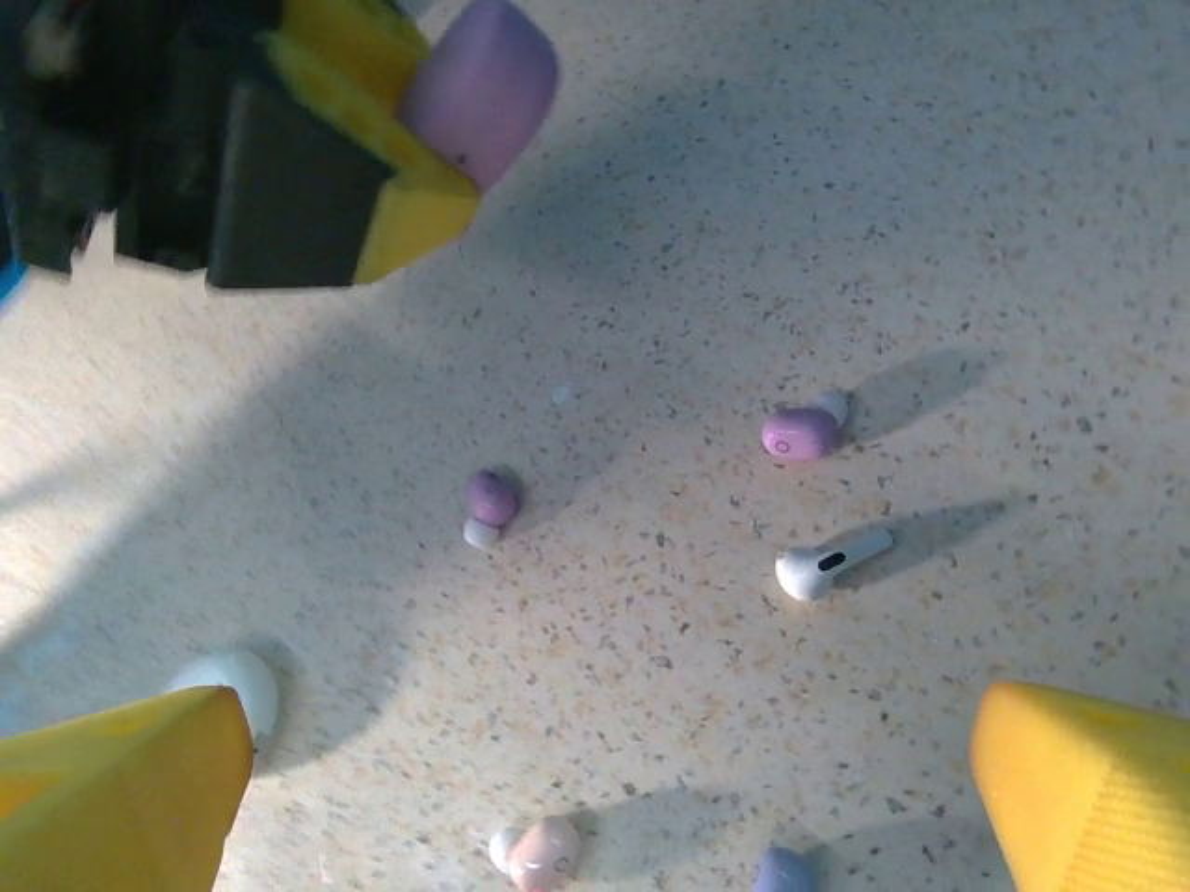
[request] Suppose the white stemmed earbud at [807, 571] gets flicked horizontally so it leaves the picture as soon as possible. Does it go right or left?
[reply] right
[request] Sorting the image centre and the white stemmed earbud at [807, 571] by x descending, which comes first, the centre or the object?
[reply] the object
